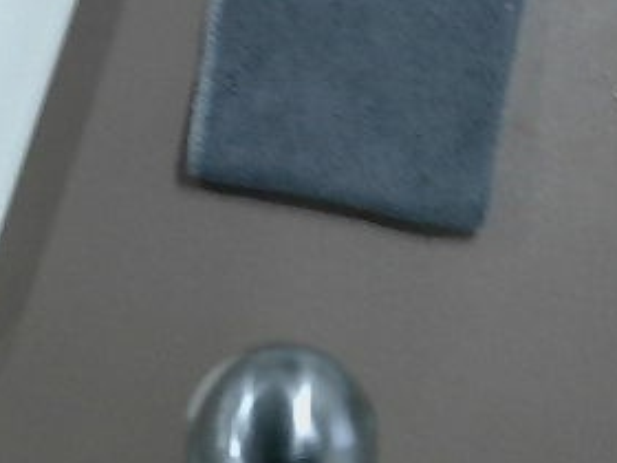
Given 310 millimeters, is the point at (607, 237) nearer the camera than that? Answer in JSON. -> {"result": false}
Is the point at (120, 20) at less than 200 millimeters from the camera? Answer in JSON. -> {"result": false}
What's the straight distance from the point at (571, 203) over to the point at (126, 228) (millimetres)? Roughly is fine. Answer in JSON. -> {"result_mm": 177}
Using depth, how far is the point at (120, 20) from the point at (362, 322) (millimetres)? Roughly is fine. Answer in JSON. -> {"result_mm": 161}
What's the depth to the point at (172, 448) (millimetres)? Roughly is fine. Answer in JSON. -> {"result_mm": 390}
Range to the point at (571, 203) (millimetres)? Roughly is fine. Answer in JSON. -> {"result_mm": 418}
